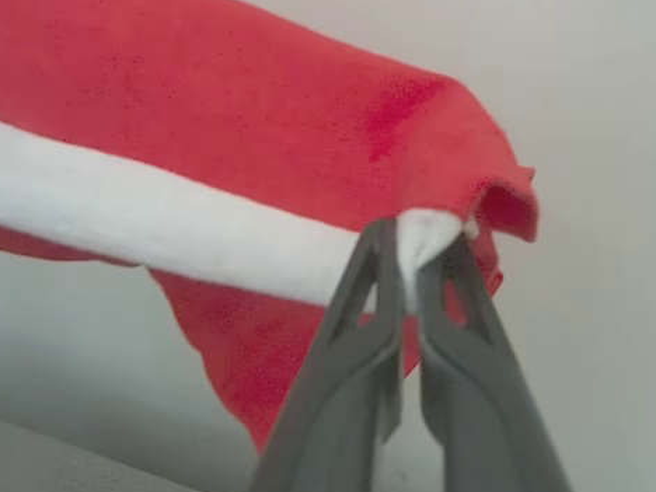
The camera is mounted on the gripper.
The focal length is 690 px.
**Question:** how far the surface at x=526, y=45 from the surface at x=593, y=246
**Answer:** approx. 10.9 centimeters

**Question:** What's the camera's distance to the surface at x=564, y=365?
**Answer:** approx. 38.8 centimeters

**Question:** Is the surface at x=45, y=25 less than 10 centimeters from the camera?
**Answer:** no

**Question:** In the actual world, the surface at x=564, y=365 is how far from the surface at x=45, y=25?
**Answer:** approx. 32.3 centimeters

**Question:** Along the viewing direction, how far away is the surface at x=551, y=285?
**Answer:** approx. 36.2 centimeters

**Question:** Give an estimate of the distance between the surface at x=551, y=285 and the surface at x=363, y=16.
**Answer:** approx. 17.2 centimeters

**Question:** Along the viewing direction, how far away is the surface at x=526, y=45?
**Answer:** approx. 29.7 centimeters

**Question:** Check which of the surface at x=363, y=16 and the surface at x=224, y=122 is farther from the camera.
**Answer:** the surface at x=363, y=16

